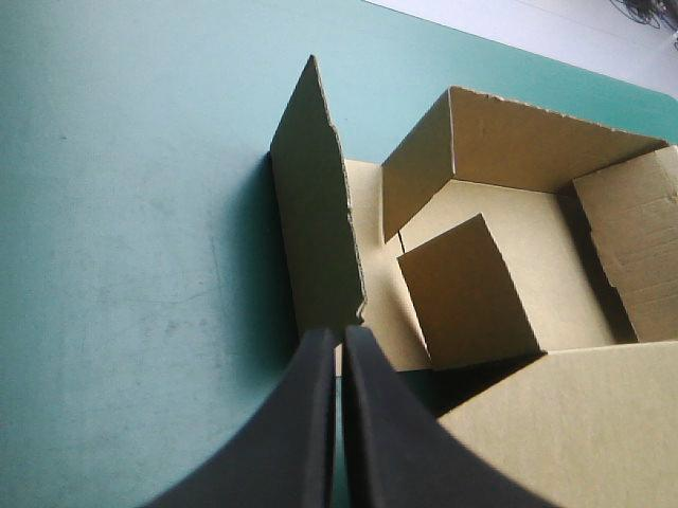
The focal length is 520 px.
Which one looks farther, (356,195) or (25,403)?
(356,195)

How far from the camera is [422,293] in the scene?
0.383 m

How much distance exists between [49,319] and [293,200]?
0.164 metres

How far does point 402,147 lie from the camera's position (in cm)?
42.6

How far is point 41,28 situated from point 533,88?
56.3 cm

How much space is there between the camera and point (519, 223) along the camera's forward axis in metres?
0.519

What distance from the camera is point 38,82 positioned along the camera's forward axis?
36.1 centimetres

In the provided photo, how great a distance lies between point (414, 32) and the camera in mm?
623

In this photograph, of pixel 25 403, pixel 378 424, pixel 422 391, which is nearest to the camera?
pixel 378 424

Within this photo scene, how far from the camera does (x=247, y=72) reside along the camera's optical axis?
458 mm

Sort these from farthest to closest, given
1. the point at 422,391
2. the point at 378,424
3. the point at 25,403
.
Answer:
the point at 422,391 > the point at 25,403 > the point at 378,424

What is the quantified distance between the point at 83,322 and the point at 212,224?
0.104 m

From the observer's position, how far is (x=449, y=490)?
0.199ft

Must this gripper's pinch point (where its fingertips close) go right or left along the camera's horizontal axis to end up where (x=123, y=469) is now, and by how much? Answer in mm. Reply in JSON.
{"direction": "left", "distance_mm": 109}

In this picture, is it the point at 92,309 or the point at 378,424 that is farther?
the point at 92,309

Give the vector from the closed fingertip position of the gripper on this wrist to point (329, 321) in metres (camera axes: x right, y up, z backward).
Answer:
(-0.004, -0.023, -0.184)

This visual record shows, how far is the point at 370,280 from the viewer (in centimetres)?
40.0

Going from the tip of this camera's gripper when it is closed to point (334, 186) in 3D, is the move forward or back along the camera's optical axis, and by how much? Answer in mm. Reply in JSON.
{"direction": "forward", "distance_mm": 184}

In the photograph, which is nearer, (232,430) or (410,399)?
(410,399)

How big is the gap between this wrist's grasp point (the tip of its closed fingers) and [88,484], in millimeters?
206

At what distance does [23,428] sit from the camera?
0.258 metres

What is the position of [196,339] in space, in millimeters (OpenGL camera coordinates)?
(-84, -68, -319)

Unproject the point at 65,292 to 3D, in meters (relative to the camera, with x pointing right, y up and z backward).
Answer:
(-0.152, -0.037, -0.299)

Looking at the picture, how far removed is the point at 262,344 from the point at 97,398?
3.86 inches

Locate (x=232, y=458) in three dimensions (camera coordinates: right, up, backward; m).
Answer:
(-0.013, -0.031, -0.070)

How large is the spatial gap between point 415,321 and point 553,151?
21.4cm

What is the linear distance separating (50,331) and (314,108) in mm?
201
